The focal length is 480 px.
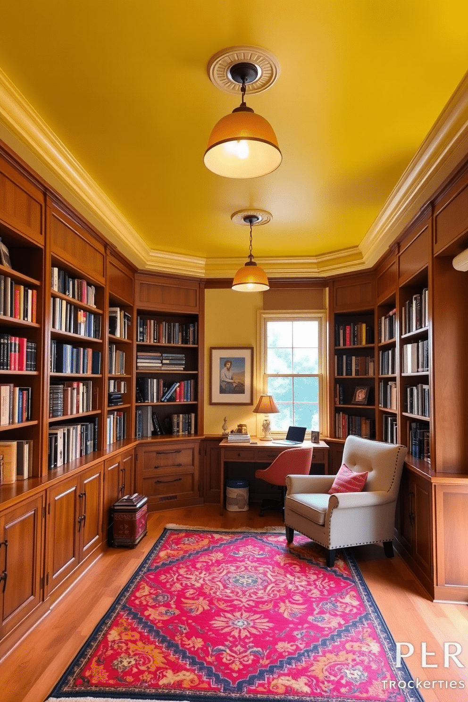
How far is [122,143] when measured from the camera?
318cm

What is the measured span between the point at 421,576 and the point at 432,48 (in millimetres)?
3477

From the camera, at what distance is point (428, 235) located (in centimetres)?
375

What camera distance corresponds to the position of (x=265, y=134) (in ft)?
7.08

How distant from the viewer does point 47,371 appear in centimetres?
343

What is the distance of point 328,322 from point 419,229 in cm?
227

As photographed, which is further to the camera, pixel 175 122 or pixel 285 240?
pixel 285 240

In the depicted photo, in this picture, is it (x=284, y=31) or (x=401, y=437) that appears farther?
(x=401, y=437)

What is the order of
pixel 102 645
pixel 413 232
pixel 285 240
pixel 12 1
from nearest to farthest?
pixel 12 1
pixel 102 645
pixel 413 232
pixel 285 240

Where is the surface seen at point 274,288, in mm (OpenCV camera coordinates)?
(533, -817, 6305)

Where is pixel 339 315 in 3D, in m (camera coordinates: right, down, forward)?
(1.37, -0.45, 6.22)

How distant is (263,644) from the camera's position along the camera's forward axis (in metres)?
2.82

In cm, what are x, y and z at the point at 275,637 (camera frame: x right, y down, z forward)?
(25, 173, 291)

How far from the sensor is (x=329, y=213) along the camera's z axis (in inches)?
177

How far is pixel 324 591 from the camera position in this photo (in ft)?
11.7

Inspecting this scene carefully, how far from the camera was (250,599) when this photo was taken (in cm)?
341

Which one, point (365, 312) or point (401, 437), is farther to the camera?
point (365, 312)

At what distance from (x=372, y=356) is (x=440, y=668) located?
3.74 meters

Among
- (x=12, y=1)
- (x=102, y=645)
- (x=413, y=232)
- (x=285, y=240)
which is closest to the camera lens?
(x=12, y=1)

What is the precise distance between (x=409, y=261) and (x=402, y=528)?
7.83ft

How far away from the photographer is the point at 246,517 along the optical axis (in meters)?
5.48

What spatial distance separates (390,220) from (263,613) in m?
3.33

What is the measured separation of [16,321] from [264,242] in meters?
3.15
